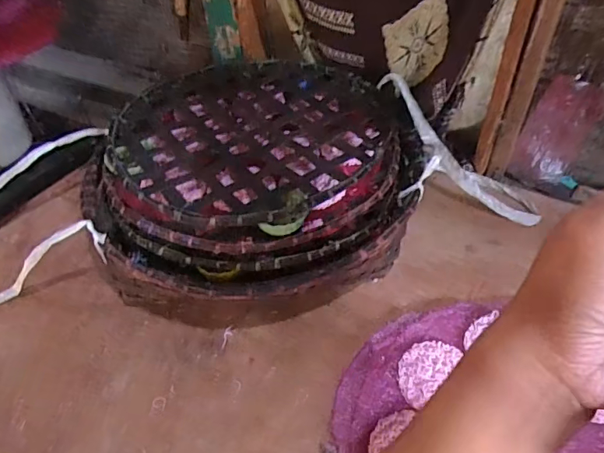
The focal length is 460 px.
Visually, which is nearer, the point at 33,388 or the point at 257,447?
the point at 257,447

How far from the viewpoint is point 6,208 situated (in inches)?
33.05

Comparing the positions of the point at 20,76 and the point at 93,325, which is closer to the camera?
the point at 93,325

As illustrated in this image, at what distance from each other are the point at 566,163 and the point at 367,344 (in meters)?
0.529

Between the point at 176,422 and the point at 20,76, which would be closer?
the point at 176,422

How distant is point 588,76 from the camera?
713mm

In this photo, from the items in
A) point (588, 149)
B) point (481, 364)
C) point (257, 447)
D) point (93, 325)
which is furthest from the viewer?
point (588, 149)

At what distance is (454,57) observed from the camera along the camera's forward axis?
642 millimetres

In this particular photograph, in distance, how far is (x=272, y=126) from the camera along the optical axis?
633mm

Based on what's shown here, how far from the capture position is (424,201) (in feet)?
2.279

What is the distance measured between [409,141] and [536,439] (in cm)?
50.2

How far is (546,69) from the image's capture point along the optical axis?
0.729 m

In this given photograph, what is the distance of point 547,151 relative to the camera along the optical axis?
0.793 metres

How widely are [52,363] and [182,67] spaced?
881 millimetres

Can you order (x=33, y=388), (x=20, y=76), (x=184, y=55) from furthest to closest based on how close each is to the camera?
(x=20, y=76)
(x=184, y=55)
(x=33, y=388)

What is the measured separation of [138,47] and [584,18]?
1.018 m

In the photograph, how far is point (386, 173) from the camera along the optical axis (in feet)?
1.837

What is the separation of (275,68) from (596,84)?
19.71 inches

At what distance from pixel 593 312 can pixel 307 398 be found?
35.5 cm

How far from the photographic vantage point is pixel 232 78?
717mm

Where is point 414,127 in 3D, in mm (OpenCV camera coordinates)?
(158, -139, 643)

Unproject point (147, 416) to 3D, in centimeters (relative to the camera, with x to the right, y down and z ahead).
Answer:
(-16.0, 19.6, 46.9)

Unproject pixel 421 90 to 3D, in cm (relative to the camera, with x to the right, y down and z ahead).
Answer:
(17.9, -20.3, 68.4)
